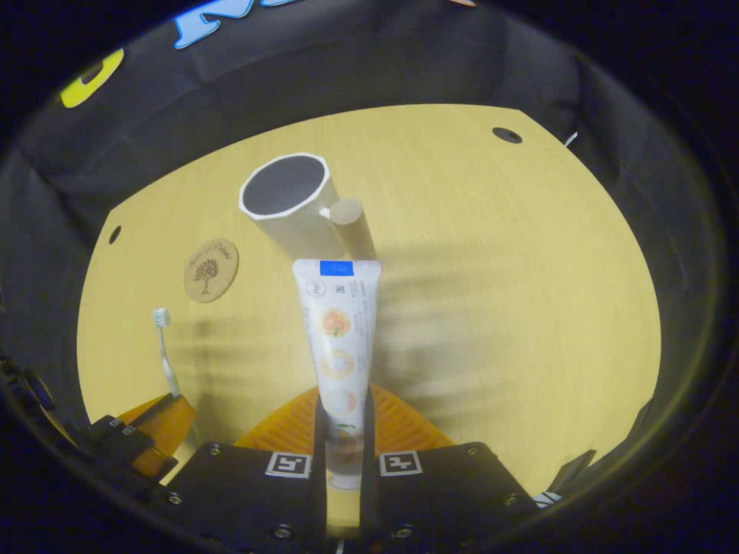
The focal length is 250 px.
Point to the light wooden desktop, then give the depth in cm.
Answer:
[506, 308], 21.4 cm

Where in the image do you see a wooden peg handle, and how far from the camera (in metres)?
(352,225), 0.151 metres

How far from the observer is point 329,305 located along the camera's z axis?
0.102 metres

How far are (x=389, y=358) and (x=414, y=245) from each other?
12.5cm

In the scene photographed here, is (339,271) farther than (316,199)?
No

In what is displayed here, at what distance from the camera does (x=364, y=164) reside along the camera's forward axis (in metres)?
0.318

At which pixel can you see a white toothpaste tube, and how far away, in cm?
(336, 331), 10.3 cm

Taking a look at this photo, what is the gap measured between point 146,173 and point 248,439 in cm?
78.3

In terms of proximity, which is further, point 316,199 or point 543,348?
point 543,348

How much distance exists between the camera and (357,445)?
0.379 ft

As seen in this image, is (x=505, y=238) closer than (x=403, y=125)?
Yes

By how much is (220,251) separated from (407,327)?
23.8 centimetres

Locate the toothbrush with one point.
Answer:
[171, 377]

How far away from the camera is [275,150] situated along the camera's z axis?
14.18 inches

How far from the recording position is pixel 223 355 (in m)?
0.214

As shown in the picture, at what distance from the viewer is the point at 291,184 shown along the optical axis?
0.699 ft

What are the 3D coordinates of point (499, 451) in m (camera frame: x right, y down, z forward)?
(0.128, 0.172, 0.154)

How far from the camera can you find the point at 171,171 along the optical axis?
1.530 ft

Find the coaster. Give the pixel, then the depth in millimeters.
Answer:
[211, 269], 260 millimeters

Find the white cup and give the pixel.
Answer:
(292, 201)

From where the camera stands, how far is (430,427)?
0.312 ft

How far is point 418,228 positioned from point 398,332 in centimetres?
12.3

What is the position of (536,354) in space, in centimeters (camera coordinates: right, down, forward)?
(16.2, 7.6, 19.1)
